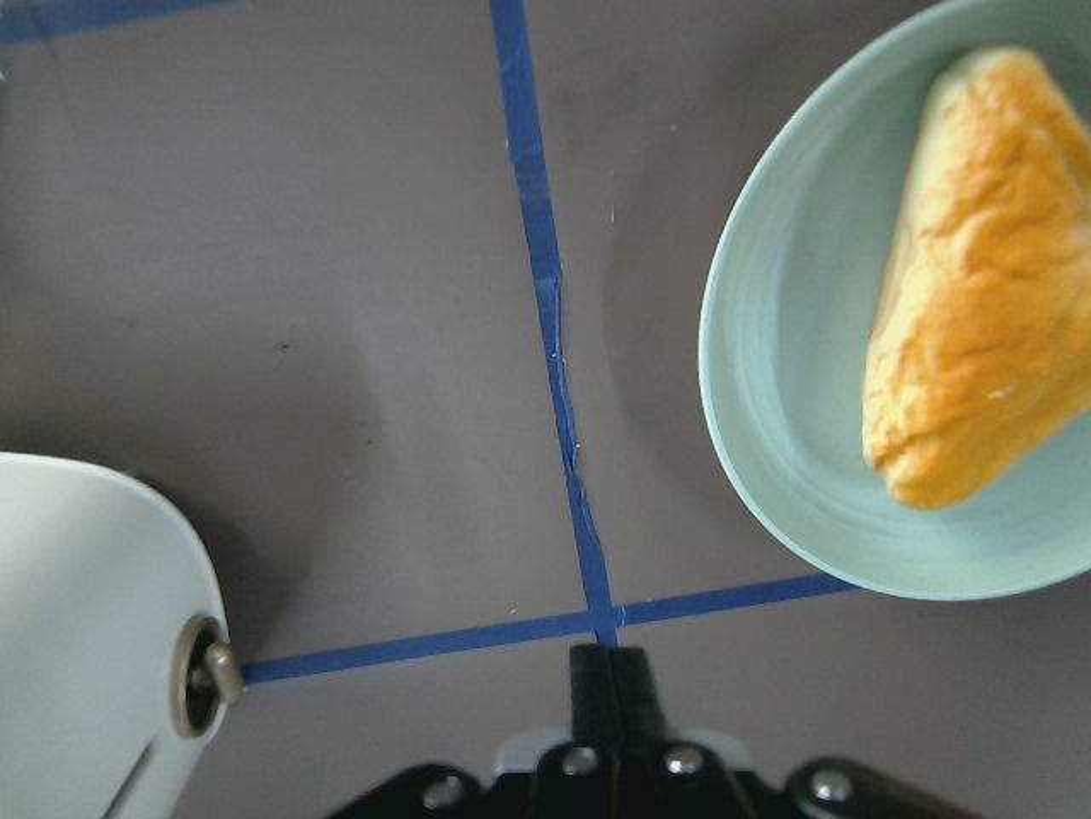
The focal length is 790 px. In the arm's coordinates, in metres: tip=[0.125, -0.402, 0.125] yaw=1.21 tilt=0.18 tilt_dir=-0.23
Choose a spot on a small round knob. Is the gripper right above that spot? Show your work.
Small round knob: pixel (229, 671)
Spot straight below the gripper: (572, 463)
Gap right in the image: about -0.114 m
Gap up in the image: about -0.051 m
Image right, in the arm's axes = (cos(yaw), sin(yaw)) = (cos(1.21), sin(1.21)) = (0.353, 0.936)
Image up, in the arm's axes = (-sin(yaw), cos(yaw)) = (-0.936, 0.353)
Move = gap right * image right + gap up * image up = -0.114 * (0.353, 0.936) + (-0.051) * (-0.936, 0.353) = (0.007, -0.125) m
New position = tip + move = (0.125, -0.402) + (0.007, -0.125) = (0.132, -0.527) m
Distance to move = sqrt(0.007^2 + (-0.125)^2) = 0.125 m
Lined up (within 0.02 m)? 0.125 >= 0.02, so no
